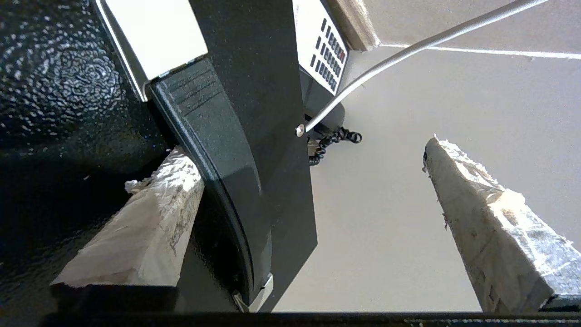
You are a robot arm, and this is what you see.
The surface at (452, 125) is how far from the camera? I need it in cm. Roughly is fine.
40
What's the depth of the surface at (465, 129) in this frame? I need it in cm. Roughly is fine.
39
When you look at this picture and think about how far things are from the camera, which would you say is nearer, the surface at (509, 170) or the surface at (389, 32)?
surface at (509, 170)
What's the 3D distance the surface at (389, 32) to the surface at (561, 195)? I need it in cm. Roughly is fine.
31
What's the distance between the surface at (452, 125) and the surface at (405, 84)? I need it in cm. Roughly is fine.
9
